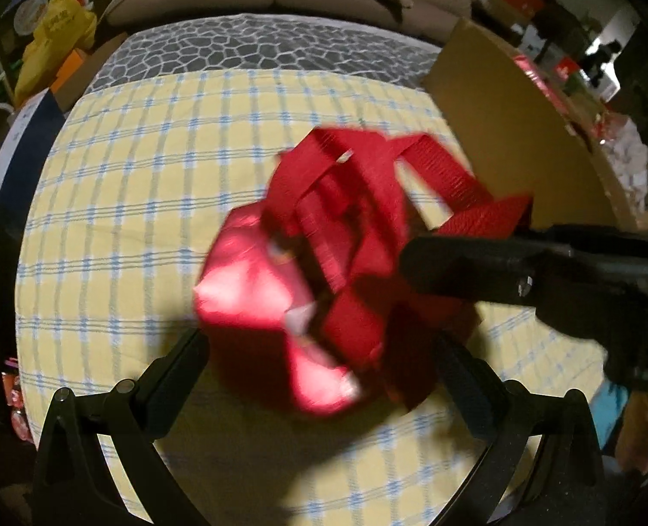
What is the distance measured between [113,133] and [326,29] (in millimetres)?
395

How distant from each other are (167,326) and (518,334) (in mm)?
310

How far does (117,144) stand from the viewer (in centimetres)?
17.5

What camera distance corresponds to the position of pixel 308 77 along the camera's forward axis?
0.261 metres

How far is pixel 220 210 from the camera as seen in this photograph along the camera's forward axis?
0.593 feet

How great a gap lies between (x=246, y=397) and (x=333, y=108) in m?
0.273

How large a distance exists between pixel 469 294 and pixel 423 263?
0.017 m

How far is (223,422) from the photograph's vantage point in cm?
13.5

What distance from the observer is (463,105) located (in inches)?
10.37

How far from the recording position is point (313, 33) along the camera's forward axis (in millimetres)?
321

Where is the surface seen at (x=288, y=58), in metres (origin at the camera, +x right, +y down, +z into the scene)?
(-0.045, -0.268, 0.272)

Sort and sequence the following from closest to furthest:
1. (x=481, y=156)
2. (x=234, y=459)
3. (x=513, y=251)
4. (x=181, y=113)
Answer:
(x=513, y=251) → (x=234, y=459) → (x=181, y=113) → (x=481, y=156)

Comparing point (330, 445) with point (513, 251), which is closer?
point (513, 251)

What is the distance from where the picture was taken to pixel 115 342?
5.17 inches

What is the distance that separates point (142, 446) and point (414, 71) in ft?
1.703

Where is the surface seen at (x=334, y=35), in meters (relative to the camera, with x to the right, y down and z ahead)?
(0.020, -0.390, 0.333)

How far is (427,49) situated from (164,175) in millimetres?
598

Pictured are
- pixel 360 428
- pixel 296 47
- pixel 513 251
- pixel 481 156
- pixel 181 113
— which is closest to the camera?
pixel 513 251

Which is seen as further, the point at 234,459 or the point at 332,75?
the point at 332,75

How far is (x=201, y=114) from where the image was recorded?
0.208m

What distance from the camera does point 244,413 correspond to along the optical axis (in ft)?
0.462

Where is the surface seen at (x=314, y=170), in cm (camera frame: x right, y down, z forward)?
(-0.5, -4.6, 12.5)

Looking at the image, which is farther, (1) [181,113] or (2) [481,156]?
(2) [481,156]
